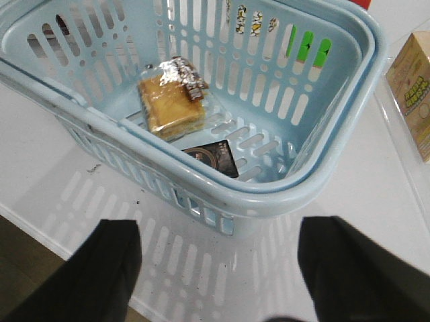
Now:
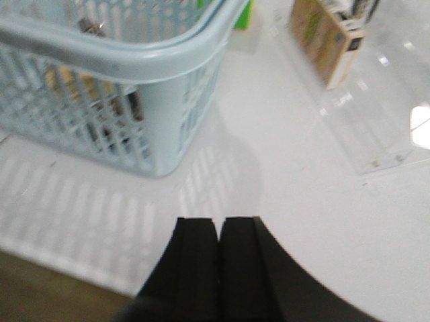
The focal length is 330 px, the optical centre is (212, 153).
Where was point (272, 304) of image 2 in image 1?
on the gripper
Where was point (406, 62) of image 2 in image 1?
out of view
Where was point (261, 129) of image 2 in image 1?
[346, 199]
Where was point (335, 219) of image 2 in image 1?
out of view
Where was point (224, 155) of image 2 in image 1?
hidden
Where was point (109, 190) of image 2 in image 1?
[185, 242]
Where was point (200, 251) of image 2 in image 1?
on the gripper
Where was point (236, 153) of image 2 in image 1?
hidden
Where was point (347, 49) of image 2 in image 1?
out of view
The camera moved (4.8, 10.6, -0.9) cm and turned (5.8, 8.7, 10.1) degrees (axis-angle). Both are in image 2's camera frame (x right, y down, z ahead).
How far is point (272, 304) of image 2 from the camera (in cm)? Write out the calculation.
Match in image 1: it moves with the camera, so can't triangulate
Estimated depth ≈ 7.2 cm
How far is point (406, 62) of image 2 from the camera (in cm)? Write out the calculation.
Match in image 1: out of view, so can't triangulate
Estimated depth ≈ 52.7 cm
